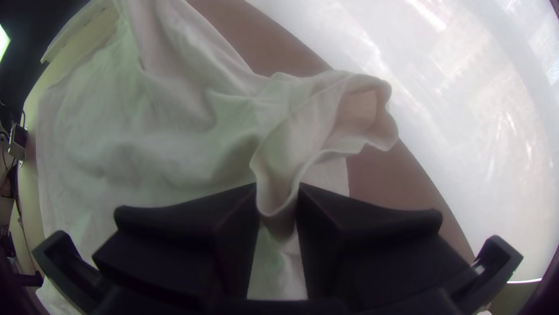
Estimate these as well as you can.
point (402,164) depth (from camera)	19.6 centimetres.
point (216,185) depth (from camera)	15.4 centimetres.
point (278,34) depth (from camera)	26.1 centimetres.
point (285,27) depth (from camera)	27.9 centimetres.
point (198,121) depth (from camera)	18.5 centimetres.
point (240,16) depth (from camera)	27.8 centimetres.
